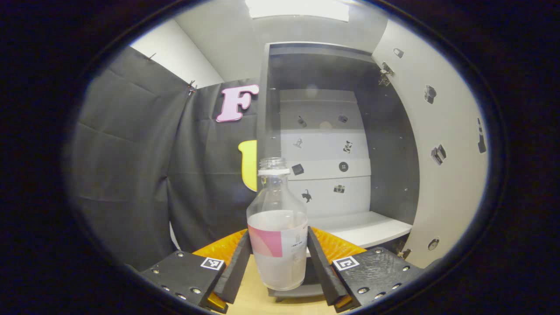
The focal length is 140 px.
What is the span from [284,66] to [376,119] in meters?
0.413

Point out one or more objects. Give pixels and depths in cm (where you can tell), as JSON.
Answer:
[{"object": "clear uncapped bottle", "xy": [277, 245]}, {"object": "cabinet", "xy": [324, 131], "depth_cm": 56.8}]

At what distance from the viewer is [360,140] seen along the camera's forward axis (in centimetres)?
53.7

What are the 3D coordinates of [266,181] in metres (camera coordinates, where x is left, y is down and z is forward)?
(0.012, 0.023, 0.128)

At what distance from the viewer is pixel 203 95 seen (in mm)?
939

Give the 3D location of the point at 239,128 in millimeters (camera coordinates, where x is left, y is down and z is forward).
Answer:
(256, -228, 844)

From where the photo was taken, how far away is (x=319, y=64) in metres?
0.373

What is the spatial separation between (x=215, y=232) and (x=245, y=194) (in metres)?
0.381

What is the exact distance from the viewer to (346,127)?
557mm

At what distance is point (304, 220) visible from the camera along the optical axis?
4.60 inches

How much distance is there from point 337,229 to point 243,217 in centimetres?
54.4

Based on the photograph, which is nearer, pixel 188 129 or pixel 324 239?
pixel 324 239

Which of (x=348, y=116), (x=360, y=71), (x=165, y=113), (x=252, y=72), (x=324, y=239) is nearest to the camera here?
(x=324, y=239)

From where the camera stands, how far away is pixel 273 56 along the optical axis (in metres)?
0.330

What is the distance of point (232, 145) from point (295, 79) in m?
0.553

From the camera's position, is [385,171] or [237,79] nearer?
[385,171]

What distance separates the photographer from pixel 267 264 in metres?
0.105

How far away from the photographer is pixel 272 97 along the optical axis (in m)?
0.352
